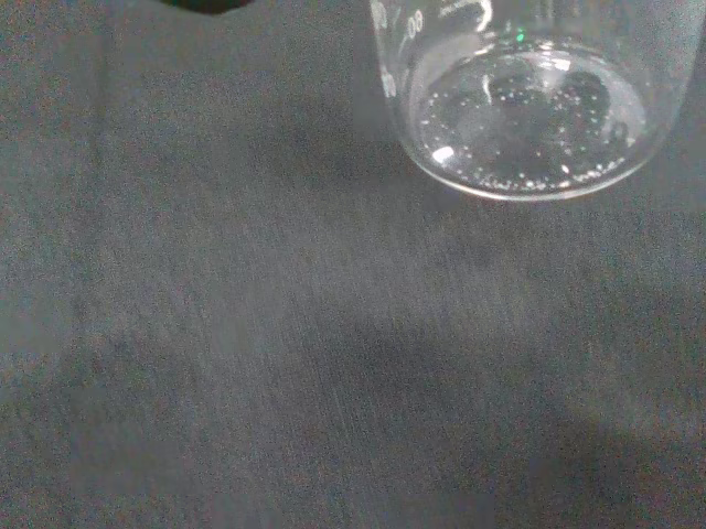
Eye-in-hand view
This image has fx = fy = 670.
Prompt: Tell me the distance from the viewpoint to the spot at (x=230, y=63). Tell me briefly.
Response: Roughly 9.0 inches from the viewpoint.

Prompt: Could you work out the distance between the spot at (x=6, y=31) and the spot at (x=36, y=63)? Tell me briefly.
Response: Looks like 0.9 inches.

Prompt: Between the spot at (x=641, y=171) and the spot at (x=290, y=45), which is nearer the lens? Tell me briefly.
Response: The nearer one is the spot at (x=641, y=171).

